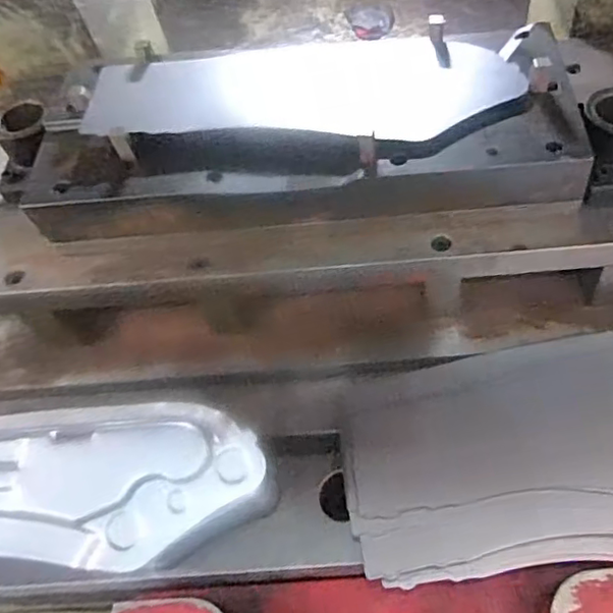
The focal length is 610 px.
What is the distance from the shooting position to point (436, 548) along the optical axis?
22.88 inches

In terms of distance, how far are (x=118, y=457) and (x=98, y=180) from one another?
0.271 metres

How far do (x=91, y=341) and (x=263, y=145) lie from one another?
32.7 cm

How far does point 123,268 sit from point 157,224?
7.2cm

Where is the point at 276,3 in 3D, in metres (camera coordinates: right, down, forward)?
(-0.077, -0.851, 1.724)

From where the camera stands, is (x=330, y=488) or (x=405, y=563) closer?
(x=405, y=563)

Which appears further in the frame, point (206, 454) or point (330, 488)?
point (330, 488)

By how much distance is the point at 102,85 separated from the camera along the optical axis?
0.679 meters

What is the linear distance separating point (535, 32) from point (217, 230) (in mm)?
419

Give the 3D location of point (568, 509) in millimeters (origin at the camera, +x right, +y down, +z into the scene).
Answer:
(264, 205, 580)

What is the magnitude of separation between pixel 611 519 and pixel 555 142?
0.379 meters

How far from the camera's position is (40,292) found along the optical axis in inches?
27.94

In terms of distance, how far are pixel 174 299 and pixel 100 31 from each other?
0.638 metres

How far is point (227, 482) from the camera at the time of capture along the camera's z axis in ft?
1.782

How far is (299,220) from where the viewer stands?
646 millimetres

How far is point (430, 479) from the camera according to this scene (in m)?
0.602

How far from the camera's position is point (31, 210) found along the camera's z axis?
0.655 metres

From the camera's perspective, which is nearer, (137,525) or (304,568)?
(137,525)

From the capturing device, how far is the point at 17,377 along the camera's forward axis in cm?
78.1

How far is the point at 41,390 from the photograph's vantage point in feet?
2.582

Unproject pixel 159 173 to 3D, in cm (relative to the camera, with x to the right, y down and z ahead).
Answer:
(-14.2, -13.2, 62.9)
